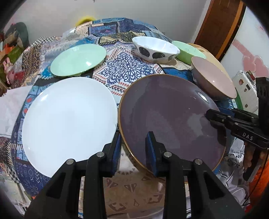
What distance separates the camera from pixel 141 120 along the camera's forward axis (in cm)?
14.1

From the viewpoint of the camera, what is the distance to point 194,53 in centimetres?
33.1

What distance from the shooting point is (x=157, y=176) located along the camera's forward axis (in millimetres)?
64

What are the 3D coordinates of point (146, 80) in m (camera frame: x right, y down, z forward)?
(0.021, -0.050, 0.176)

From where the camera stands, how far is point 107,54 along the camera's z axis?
0.934 ft

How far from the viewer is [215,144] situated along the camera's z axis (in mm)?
130

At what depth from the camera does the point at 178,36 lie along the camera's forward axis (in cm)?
159.7

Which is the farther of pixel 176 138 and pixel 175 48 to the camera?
pixel 175 48

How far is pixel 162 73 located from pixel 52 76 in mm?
296

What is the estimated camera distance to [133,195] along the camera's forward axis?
9.9cm

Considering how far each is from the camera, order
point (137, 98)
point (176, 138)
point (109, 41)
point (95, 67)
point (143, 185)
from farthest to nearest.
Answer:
point (109, 41) > point (95, 67) > point (137, 98) > point (176, 138) > point (143, 185)

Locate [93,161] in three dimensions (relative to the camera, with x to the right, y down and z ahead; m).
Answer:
(-0.032, 0.041, 0.069)

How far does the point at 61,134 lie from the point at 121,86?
14.1 centimetres

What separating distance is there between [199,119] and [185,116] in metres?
0.032

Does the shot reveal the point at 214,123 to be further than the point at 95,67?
No

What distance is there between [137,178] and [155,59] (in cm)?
25.8

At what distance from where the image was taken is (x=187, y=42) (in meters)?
1.770
